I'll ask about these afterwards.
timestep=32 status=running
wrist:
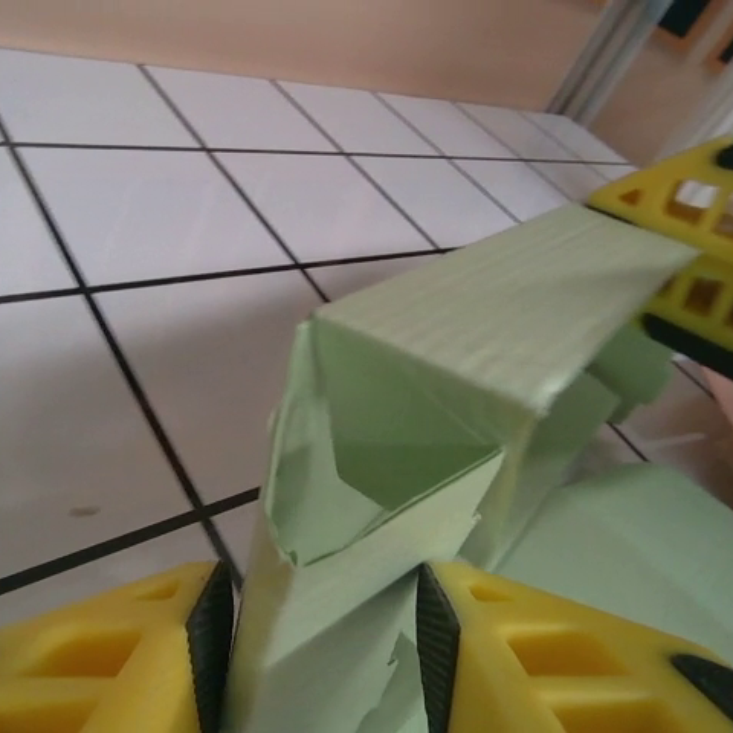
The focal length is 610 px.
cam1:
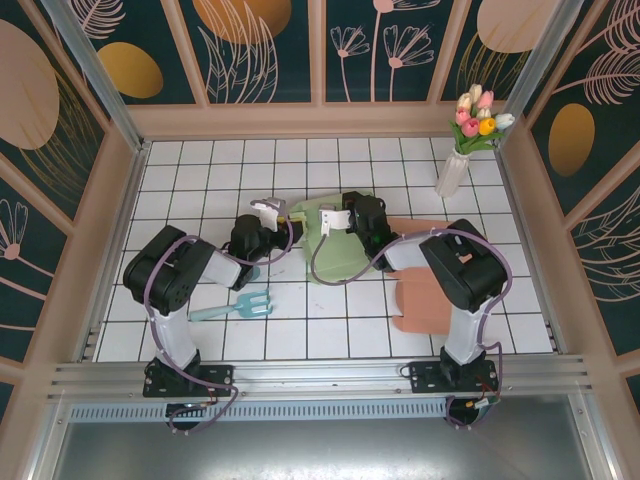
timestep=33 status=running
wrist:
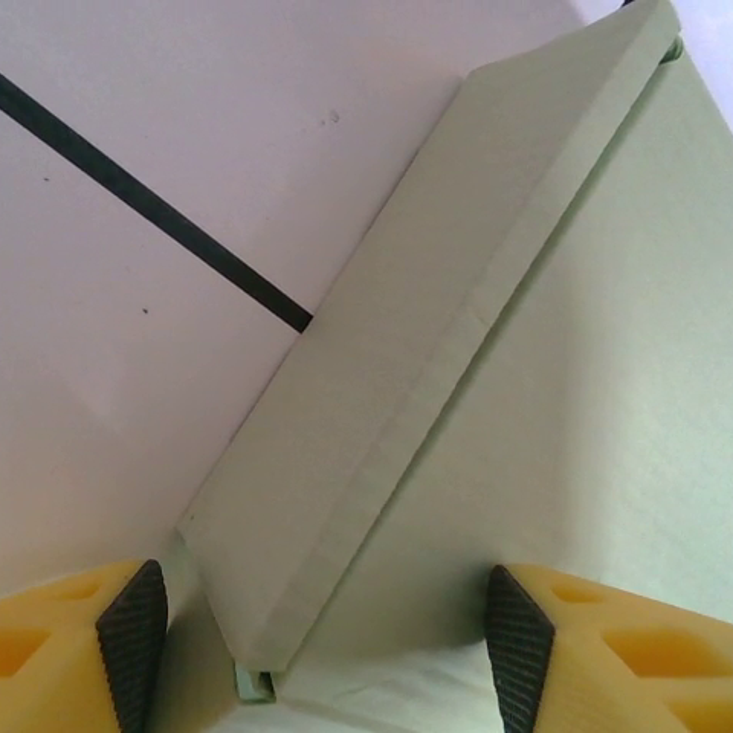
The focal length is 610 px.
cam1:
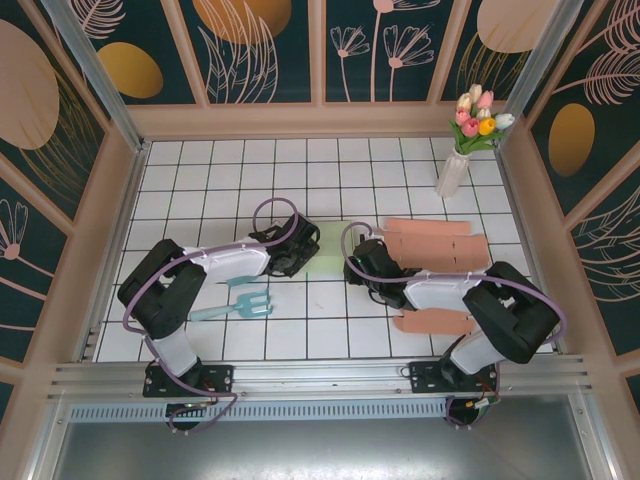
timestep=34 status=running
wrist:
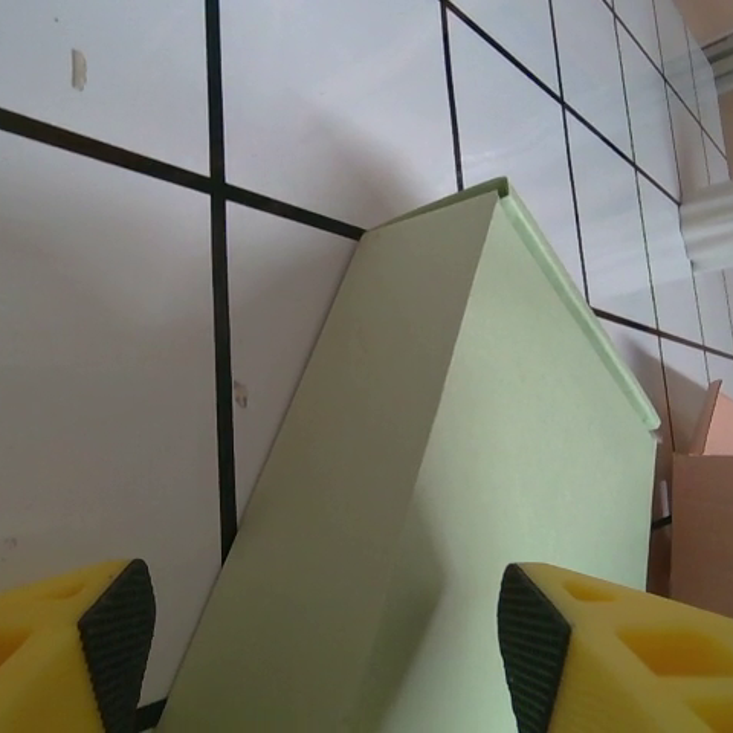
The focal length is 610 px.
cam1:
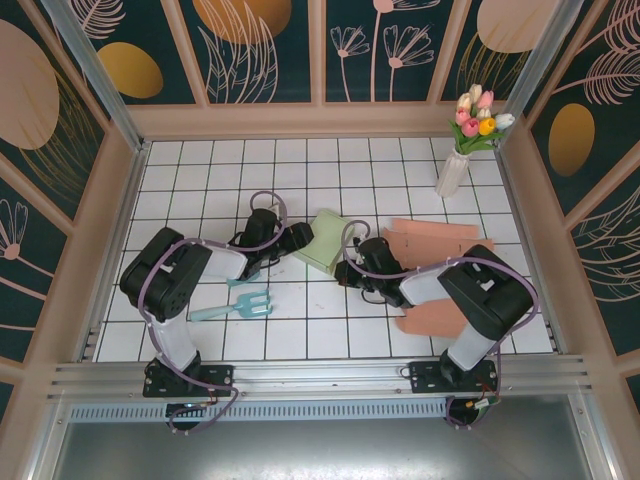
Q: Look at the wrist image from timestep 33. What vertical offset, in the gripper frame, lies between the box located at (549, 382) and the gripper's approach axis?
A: up 3.0 cm
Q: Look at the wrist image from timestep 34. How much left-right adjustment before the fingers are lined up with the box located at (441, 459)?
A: right 2.0 cm
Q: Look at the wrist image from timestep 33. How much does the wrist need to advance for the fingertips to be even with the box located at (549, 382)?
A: about 1.2 cm
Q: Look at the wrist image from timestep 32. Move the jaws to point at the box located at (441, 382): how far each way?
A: right 1.6 cm, up 3.4 cm
